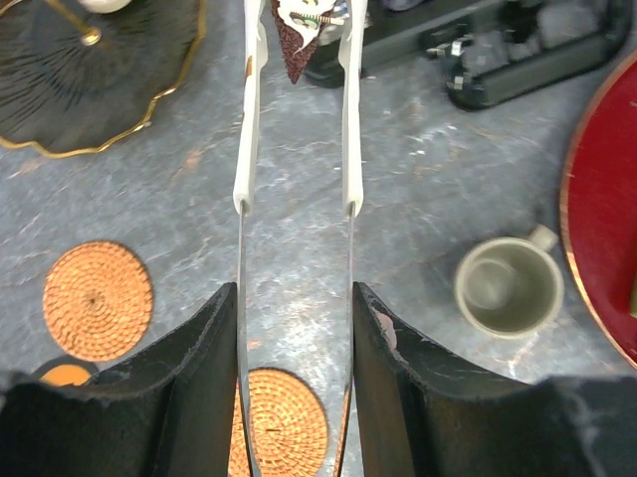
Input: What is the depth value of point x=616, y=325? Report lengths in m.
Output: 0.323
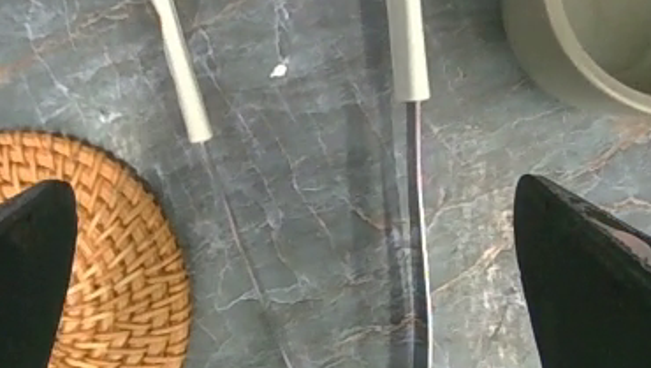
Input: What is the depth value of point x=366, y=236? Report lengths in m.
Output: 0.225
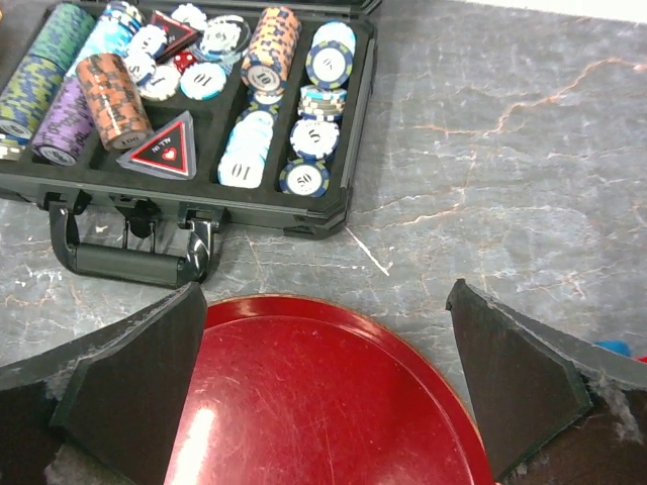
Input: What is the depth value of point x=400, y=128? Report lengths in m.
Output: 0.409
